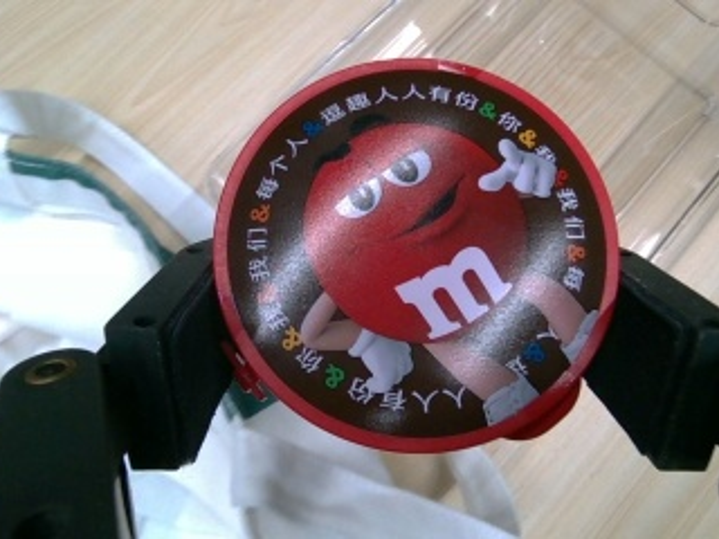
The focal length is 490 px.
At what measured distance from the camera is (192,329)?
77 mm

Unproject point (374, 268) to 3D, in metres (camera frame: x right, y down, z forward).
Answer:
(0.003, 0.000, 0.084)

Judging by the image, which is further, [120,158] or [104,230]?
[120,158]

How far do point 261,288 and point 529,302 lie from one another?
45mm

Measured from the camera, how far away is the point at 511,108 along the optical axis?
0.280ft

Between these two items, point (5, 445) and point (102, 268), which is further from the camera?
point (102, 268)

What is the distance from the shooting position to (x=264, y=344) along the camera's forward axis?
0.082 metres

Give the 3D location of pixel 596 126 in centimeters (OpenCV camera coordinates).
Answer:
(14.2, -8.6, 28.8)

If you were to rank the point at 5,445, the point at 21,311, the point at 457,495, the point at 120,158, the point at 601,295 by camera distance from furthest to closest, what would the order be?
the point at 120,158
the point at 457,495
the point at 21,311
the point at 601,295
the point at 5,445

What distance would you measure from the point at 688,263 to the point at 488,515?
18.3 cm

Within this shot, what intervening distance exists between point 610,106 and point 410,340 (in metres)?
0.277

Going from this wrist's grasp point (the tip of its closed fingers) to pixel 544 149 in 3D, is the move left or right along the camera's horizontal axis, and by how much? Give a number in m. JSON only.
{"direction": "right", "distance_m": 0.020}

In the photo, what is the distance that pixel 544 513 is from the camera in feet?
0.811

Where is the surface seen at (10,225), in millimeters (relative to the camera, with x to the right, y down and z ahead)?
(-159, -20, 224)

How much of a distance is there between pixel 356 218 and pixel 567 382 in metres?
0.045

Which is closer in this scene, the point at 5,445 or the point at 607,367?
the point at 5,445

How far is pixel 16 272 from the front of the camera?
22.4 cm

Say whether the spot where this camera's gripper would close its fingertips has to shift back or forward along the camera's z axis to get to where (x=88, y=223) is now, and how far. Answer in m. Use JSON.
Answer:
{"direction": "forward", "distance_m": 0.113}

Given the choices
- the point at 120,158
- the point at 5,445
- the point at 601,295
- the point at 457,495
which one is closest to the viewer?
the point at 5,445

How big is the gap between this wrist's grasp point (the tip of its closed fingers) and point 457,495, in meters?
0.182

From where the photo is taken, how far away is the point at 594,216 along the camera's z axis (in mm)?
84

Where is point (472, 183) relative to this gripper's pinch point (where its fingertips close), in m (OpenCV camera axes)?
(0.007, -0.017, -0.026)

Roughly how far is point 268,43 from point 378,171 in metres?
0.251

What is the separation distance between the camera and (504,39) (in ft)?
0.980

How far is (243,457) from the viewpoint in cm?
15.6

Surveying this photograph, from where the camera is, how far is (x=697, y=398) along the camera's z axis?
0.072 m

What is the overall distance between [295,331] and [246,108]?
9.42 inches
